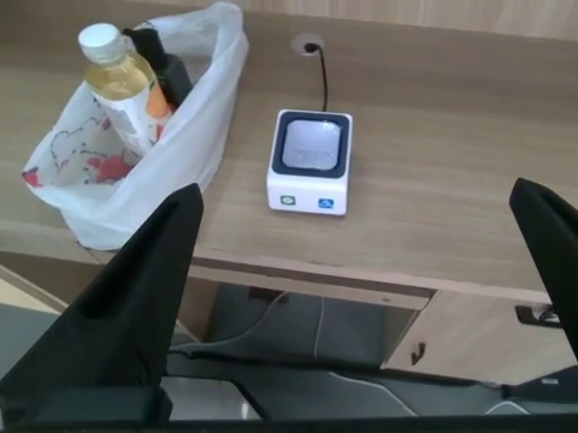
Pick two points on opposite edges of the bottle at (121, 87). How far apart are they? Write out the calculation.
Physical size ≈ 6.7 cm
Endpoints: (97, 102), (151, 69)
Apparent size = √((151 − 97)² + (102 − 69)²) = 63 px
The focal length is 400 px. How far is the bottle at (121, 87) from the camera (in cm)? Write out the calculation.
Distance = focal length × physical size / apparent size = 400 × 6.7 / 63 = 42.5 cm
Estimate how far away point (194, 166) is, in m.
0.47
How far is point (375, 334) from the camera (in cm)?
111.6
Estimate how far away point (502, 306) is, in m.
0.53
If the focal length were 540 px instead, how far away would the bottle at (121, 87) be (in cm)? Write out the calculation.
Distance = focal length × physical size / apparent size = 540 × 6.7 / 63 = 57.4 cm
